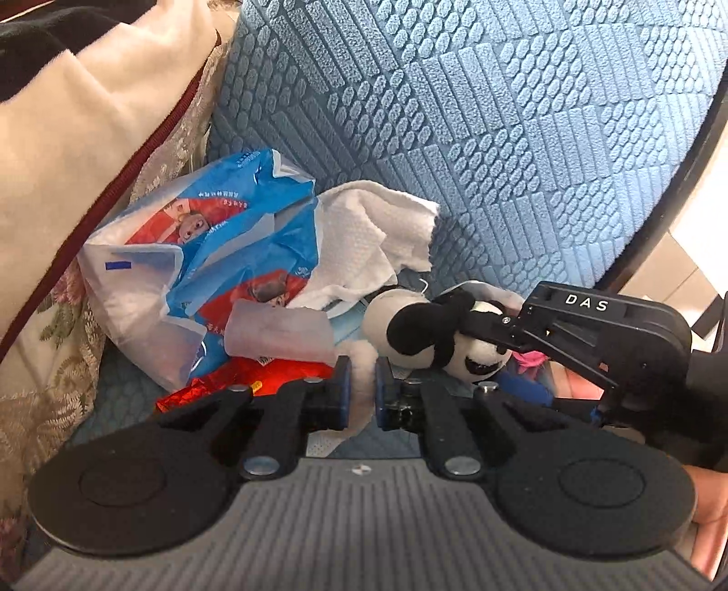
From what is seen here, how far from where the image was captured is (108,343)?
0.510 ft

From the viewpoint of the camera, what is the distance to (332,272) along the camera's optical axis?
247 millimetres

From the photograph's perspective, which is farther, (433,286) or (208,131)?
(433,286)

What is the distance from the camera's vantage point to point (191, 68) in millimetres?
150

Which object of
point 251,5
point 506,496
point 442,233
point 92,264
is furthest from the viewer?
point 442,233

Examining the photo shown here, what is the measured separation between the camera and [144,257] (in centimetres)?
14.0

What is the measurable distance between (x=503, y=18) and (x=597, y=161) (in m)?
0.13

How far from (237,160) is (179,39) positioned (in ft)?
0.29

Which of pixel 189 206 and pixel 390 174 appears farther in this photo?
pixel 390 174

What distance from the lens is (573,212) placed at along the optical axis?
232mm

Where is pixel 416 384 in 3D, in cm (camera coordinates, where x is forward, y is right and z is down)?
(10.3, 1.6, 3.1)

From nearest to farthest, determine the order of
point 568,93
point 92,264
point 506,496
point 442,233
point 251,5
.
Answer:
point 506,496 → point 92,264 → point 251,5 → point 568,93 → point 442,233

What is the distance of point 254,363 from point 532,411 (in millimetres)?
152

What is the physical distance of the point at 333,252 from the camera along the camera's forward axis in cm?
24.2

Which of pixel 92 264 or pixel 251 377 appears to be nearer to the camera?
pixel 92 264

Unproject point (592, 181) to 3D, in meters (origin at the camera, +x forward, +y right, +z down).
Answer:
(0.210, 0.176, -0.080)

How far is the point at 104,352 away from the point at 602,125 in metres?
0.36

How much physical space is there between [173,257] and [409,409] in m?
0.13

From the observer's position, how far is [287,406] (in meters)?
0.08

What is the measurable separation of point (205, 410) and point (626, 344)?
161 millimetres

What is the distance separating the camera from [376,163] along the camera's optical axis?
231mm

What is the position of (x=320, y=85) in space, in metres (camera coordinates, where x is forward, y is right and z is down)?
(0.191, -0.028, -0.129)

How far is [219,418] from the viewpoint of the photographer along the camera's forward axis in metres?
0.07
